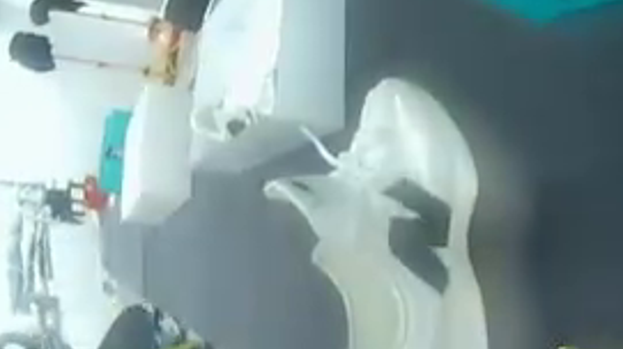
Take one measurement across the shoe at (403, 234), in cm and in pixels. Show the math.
Actual size ~ 14.4 cm
Edge pixels: (320, 268), (474, 207)
Apparent size = sqrt((474 - 320)**2 + (268 - 207)**2) = 166 px
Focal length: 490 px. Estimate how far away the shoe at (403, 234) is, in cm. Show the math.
Distance from the camera = focal length * actual size / apparent size = 490 * 14.4 / 166 = 42.5 cm
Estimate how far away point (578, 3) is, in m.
0.335
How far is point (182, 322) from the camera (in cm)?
120.1
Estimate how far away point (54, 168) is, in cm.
361.0
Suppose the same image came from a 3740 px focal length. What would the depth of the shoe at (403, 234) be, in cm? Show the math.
Distance from the camera = focal length * actual size / apparent size = 3740 * 14.4 / 166 = 324.4 cm
